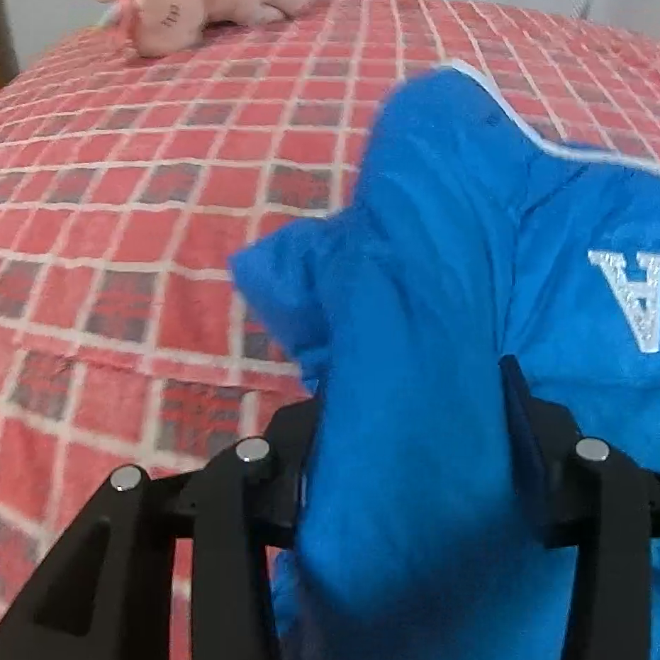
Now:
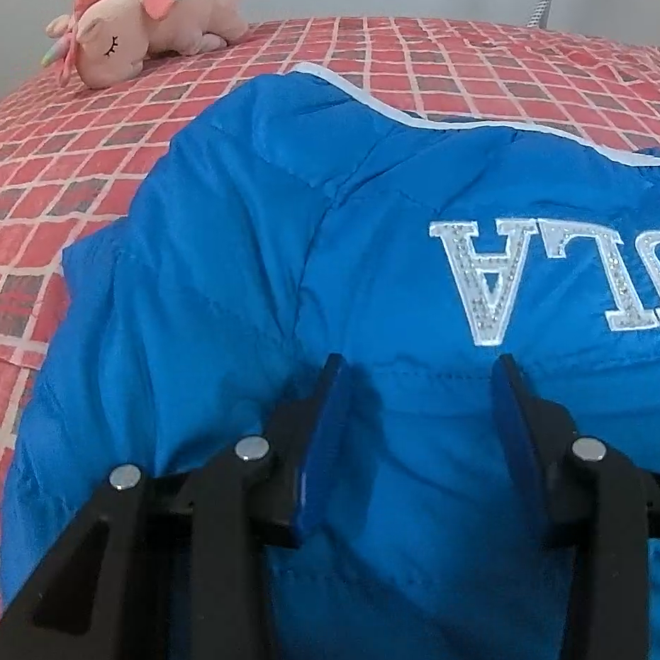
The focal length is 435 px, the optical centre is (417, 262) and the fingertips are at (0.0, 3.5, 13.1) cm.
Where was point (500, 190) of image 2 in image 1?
[631, 225]
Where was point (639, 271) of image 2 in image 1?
out of view
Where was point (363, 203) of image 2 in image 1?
[542, 229]
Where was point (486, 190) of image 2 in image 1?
[622, 224]
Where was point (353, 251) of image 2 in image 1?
[543, 274]
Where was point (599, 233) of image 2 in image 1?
out of view
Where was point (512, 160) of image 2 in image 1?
[635, 199]
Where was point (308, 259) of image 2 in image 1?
[514, 280]
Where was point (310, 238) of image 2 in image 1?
[512, 260]
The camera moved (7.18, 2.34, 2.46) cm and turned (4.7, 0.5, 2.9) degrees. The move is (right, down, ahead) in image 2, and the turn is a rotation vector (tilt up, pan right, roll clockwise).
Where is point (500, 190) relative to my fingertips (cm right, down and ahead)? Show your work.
Same point in image 1: (631, 225)
Lens distortion: too large to triangulate
Depth ≈ 17.6 cm
Right of the camera = (x - centre x) * depth / focal length = (500 - 417) * 17.6 / 435 = 3.4 cm
Down from the camera = (y - centre y) * depth / focal length = (190 - 262) * 17.6 / 435 = -2.9 cm
From the fingertips = (right, down, depth) - fingertips = (3.4, -2.9, 17.6) - (0.0, 3.5, 13.1) = (3.4, -6.4, 4.5) cm
Would the fingertips close on that exact spot? no
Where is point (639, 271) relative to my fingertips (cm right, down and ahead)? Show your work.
Same point in image 1: out of view, so can't triangulate
Depth ≈ 14.9 cm
Right of the camera ≈ 8.4 cm
Down from the camera ≈ 0.3 cm
From the fingertips = (right, down, depth) - fingertips = (8.4, 0.3, 14.9) - (0.0, 3.5, 13.1) = (8.4, -3.2, 1.8) cm
Would the fingertips close on that exact spot? no
